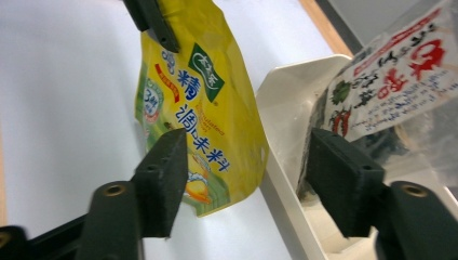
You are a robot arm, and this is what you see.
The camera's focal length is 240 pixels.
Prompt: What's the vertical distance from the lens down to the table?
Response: 27.1 cm

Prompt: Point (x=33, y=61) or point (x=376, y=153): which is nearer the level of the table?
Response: point (x=33, y=61)

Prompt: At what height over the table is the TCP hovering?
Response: 17.2 cm

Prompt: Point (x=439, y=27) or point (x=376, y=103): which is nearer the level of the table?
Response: point (x=376, y=103)

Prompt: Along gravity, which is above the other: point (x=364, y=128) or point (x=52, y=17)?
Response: point (x=364, y=128)

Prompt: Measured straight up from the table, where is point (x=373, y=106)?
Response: 14.2 cm

